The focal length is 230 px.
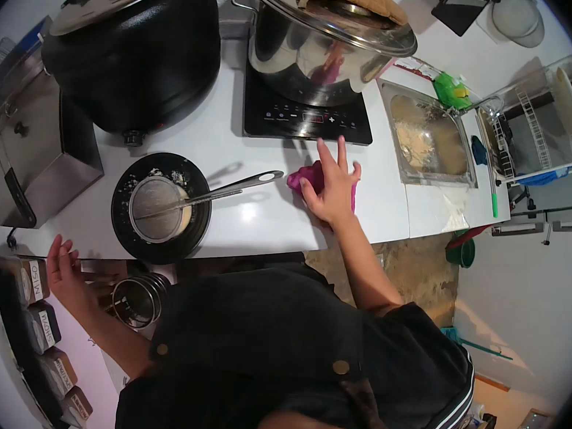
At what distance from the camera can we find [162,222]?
14.79 inches

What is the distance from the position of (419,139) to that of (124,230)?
102.5cm

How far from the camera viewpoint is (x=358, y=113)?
448 millimetres

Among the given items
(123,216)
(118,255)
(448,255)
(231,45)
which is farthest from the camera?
(448,255)

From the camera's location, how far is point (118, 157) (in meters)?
0.39

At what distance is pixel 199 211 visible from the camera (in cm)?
37.9

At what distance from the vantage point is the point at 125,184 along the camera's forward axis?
33.6cm

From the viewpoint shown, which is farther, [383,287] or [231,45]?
[231,45]

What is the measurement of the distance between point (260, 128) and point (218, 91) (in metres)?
0.17

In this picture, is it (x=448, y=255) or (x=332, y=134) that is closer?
(x=332, y=134)

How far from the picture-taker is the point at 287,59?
0.35 m

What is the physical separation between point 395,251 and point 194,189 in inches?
57.45

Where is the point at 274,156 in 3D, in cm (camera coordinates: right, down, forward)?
(-2.4, -12.3, 46.4)

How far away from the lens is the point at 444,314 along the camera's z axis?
1.48 metres

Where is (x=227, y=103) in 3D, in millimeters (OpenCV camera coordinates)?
(-129, -253, 452)

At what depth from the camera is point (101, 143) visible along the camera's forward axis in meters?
0.39

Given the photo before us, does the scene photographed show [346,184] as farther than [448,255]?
No

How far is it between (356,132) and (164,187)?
404 millimetres

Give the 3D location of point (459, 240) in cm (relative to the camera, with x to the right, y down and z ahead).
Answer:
(136.0, 19.5, 135.6)

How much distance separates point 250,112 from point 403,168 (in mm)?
427

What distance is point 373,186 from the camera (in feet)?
1.70

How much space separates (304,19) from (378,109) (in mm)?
400

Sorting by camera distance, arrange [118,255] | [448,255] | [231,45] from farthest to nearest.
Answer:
[448,255] → [231,45] → [118,255]
